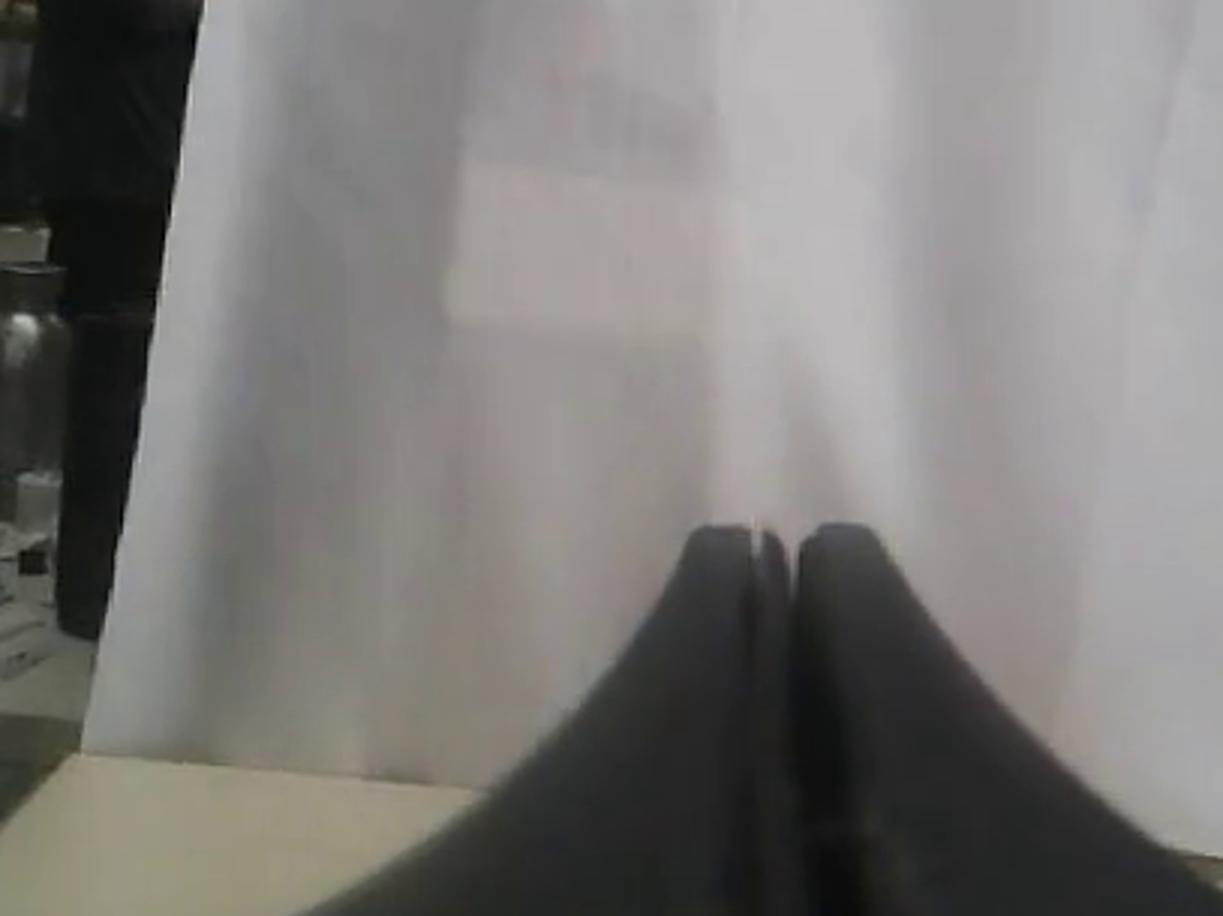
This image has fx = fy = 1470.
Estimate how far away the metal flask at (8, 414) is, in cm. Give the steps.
True span ≈ 15.7 cm
Edges: (3, 522), (16, 261)
Apparent span = √((16 - 3)² + (522 - 261)²) = 261 px
Depth = focal length · true span / apparent span = 1470 · 15.7 / 261 = 88.4 cm
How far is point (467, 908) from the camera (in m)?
0.06
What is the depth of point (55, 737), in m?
0.67
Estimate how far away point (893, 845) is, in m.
0.07
